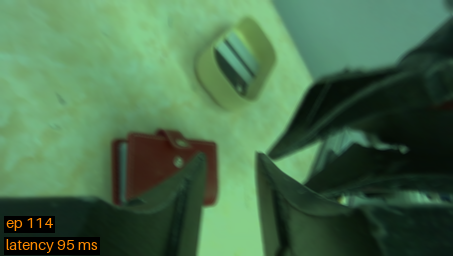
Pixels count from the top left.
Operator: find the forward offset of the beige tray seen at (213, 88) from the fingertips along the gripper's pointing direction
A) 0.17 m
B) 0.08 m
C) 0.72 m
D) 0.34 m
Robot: A
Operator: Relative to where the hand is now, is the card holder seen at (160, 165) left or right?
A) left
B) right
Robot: A
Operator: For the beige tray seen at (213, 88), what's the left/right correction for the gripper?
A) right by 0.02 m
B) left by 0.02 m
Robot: B
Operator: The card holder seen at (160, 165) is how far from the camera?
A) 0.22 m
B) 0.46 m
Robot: A
